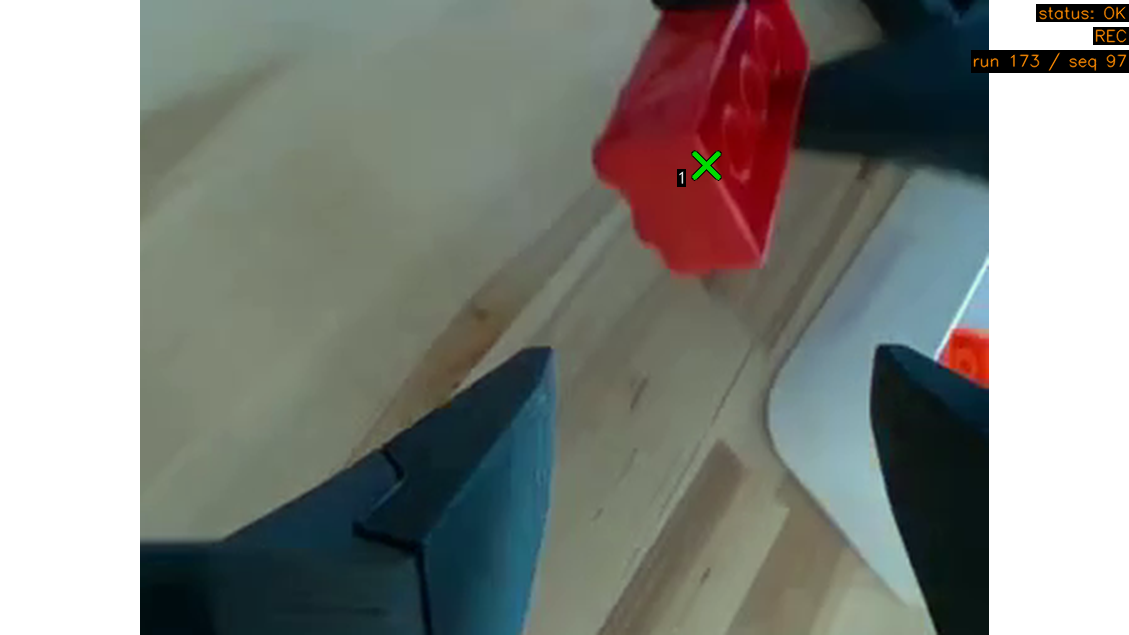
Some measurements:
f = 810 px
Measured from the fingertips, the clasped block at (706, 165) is 5.3cm away.
